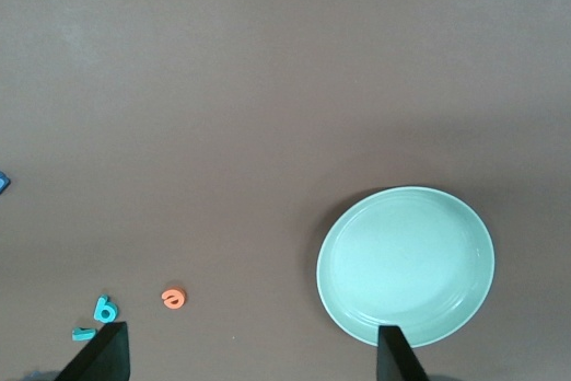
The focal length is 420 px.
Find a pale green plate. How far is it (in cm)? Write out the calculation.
Location: (407, 257)
Edge pixels: (318, 261), (493, 270)
Apparent span = √((493 − 318)² + (270 − 261)²) = 175 px
True span ≈ 19.6 cm
Depth = focal length × true span ÷ apparent span = 420 × 19.6 ÷ 175 = 47.0 cm
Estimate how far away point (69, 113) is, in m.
0.449
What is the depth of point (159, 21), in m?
0.425
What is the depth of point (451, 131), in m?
0.455
